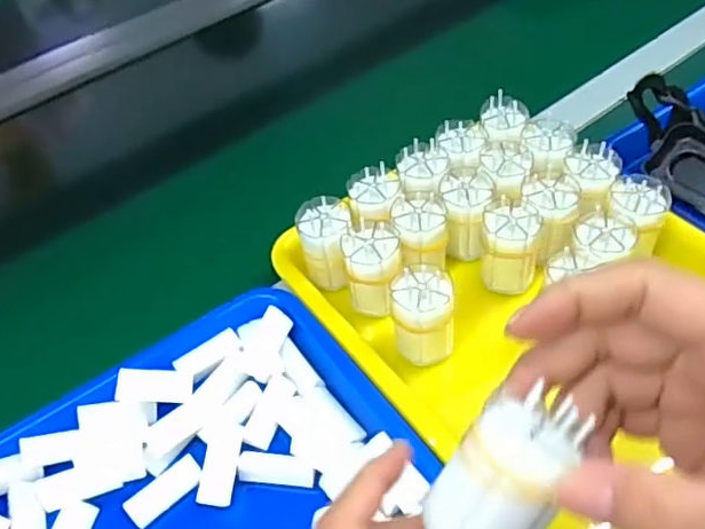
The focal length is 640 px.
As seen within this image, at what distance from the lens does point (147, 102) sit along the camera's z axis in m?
1.613

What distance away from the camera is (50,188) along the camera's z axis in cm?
158.3

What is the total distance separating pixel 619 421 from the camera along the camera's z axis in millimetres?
258

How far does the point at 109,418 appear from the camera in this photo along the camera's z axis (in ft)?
1.319

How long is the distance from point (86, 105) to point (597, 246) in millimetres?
1409

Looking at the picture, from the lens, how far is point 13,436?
0.394 meters

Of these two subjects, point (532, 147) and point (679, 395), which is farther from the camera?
point (532, 147)

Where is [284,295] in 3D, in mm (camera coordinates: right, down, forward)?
(-47, 22, 447)

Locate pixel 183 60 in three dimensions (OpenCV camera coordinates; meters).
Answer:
(-0.422, -0.512, 1.614)

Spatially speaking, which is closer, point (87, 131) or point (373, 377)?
point (373, 377)

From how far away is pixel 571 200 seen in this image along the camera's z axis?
43.0 centimetres

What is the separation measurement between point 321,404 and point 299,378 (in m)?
0.025

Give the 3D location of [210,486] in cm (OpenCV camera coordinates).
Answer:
(-8.3, 12.9, 37.6)

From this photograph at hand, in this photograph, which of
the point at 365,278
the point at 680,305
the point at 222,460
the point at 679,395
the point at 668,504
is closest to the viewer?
the point at 668,504

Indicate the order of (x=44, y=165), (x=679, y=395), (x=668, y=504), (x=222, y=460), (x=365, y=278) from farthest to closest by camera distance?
(x=44, y=165) → (x=365, y=278) → (x=222, y=460) → (x=679, y=395) → (x=668, y=504)

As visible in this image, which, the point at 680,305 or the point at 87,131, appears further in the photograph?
the point at 87,131

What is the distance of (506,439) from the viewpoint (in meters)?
0.213

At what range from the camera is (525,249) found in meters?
0.417

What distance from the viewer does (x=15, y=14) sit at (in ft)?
4.549

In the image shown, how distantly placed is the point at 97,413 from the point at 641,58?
23.35 inches

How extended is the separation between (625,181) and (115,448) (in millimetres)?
373

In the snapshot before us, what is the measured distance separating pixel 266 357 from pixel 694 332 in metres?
0.281
